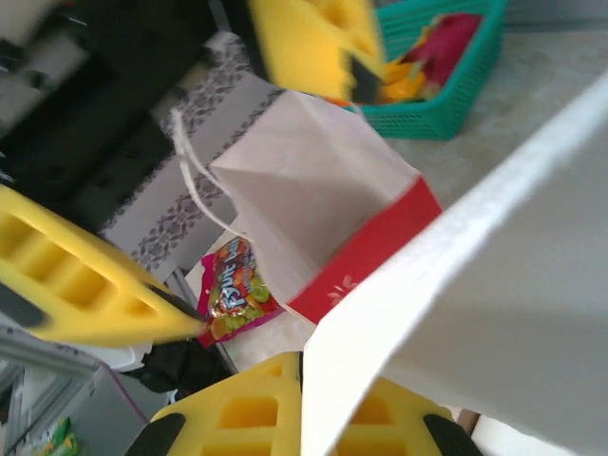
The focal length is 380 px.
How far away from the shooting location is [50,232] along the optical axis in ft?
0.318

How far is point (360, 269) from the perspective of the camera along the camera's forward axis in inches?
8.70

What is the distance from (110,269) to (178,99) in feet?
0.318

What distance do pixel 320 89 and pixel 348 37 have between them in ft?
0.096

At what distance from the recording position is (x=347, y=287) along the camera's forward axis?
8.80 inches

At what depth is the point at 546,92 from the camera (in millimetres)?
510

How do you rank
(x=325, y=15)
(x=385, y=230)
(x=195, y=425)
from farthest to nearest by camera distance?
(x=385, y=230)
(x=325, y=15)
(x=195, y=425)

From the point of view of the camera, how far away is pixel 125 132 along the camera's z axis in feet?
0.485

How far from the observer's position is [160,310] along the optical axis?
0.100 metres

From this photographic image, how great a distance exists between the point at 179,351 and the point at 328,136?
0.354 metres

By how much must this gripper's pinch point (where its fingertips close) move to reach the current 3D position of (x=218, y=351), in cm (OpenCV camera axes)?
(-13.9, 15.9, 51.0)

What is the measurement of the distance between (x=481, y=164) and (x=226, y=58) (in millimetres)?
514

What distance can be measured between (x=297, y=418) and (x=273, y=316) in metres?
0.527

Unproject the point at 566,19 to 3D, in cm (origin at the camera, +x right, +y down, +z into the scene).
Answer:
(40.0, -32.4, 56.5)

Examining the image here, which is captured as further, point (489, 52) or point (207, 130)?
point (207, 130)

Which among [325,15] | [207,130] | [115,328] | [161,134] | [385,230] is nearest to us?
[115,328]

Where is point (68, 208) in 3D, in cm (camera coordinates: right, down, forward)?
(-9.1, -0.9, 14.3)

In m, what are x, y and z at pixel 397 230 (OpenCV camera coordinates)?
(0.055, -0.001, 0.219)

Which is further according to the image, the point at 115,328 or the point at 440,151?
the point at 440,151

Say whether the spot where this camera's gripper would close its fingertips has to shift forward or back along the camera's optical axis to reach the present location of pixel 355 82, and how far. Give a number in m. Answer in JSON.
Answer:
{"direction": "forward", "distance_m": 0.038}

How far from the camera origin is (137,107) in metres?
0.146

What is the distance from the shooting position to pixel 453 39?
21.06 inches

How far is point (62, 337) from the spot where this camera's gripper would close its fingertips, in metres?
0.063

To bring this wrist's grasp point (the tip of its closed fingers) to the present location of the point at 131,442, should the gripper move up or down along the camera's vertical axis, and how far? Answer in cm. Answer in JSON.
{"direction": "down", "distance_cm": 31.6}

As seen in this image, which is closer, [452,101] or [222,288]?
[452,101]

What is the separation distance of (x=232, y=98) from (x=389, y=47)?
1.087 ft

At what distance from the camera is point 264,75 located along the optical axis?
172 millimetres
